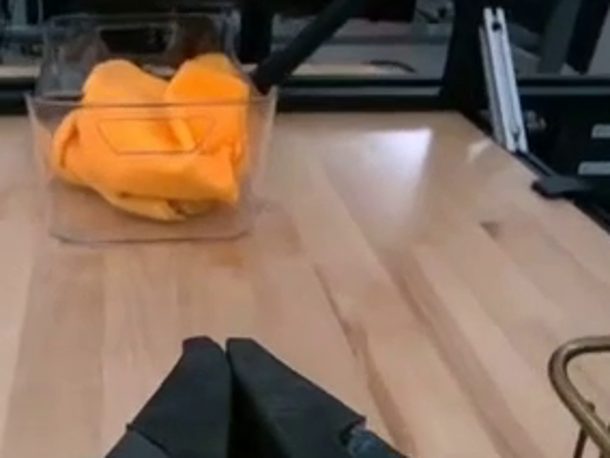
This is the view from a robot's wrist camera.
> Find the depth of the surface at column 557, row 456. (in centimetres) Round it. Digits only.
35
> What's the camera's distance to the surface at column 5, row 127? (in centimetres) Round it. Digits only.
67
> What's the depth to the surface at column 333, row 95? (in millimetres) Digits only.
783
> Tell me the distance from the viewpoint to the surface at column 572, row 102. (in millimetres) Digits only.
843
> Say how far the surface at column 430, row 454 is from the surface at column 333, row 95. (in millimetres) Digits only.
510
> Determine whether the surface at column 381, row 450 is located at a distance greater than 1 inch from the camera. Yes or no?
yes
